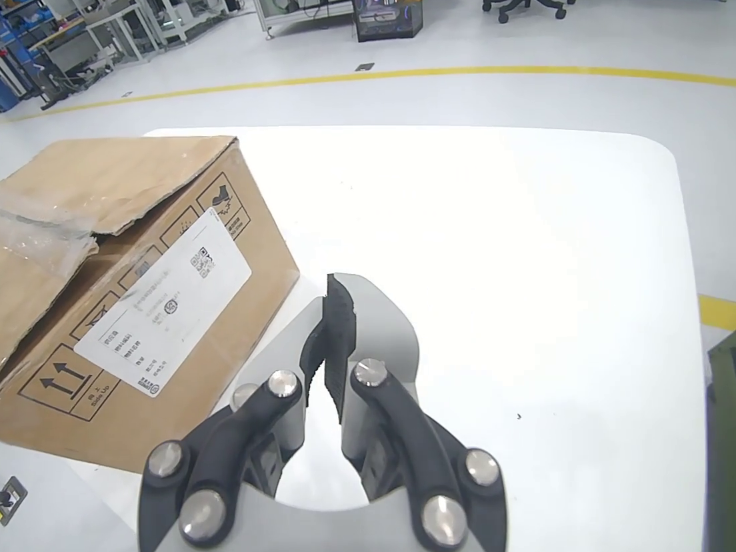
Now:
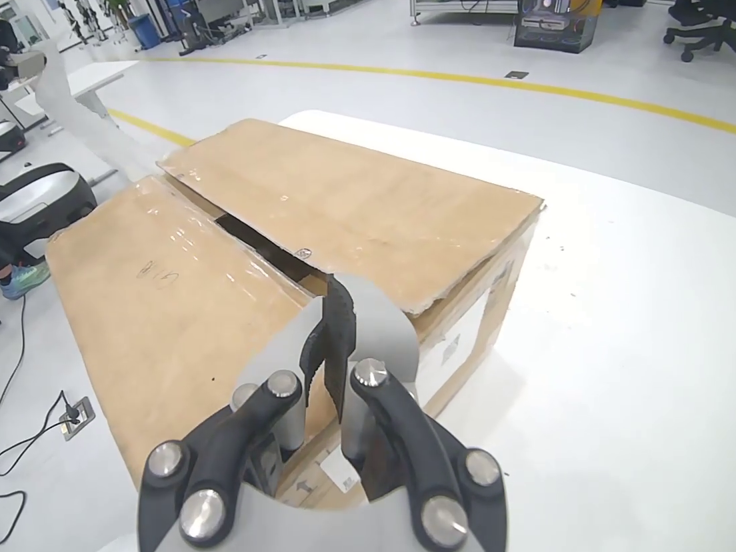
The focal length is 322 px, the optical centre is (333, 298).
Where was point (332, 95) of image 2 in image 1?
[204, 117]
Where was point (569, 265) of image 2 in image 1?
[356, 197]
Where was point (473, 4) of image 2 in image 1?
[315, 10]
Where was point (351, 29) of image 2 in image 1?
[211, 52]
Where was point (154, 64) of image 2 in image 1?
[16, 124]
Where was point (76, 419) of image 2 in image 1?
[8, 502]
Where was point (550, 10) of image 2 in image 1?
[380, 3]
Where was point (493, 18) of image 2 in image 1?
[336, 20]
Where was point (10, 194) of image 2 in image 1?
out of view
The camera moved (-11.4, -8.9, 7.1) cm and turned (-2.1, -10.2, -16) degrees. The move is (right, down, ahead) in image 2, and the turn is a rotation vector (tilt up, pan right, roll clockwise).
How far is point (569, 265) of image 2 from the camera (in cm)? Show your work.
In image 1: (356, 197)
Lens distortion: too large to triangulate
Depth ≈ 33.3 cm
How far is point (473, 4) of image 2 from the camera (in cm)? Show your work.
In image 1: (315, 10)
Lens distortion: too large to triangulate
Depth ≈ 250.9 cm
